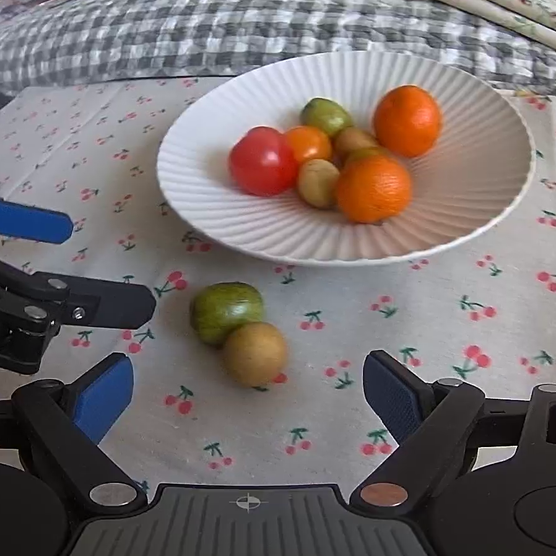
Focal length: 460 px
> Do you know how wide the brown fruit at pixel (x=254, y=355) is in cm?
2.7 cm
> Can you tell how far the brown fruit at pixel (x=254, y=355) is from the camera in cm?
18.4 cm
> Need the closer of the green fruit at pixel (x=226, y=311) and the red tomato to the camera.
the green fruit
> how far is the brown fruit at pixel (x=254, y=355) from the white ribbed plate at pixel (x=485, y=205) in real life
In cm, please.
12.5 cm
